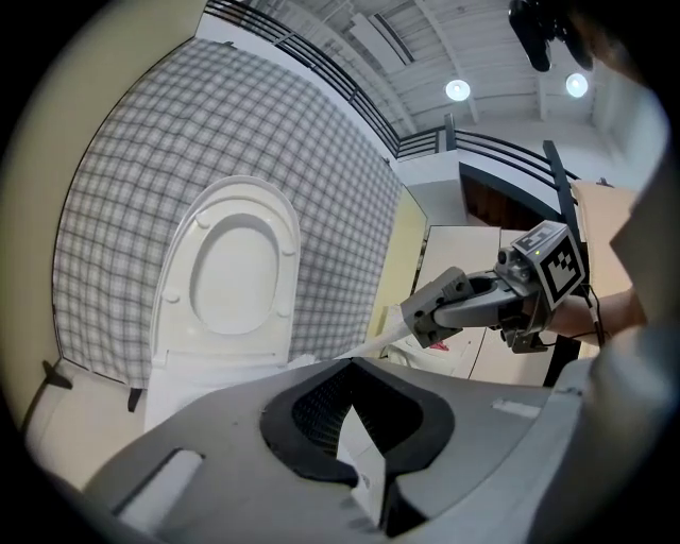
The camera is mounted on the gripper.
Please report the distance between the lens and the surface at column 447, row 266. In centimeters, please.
165.0 cm.
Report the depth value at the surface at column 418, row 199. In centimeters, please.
233.6 cm.
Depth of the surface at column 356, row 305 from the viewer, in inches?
45.0 in.
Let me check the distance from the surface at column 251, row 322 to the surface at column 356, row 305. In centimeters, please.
82.5 cm.
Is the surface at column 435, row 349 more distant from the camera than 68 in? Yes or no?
No.
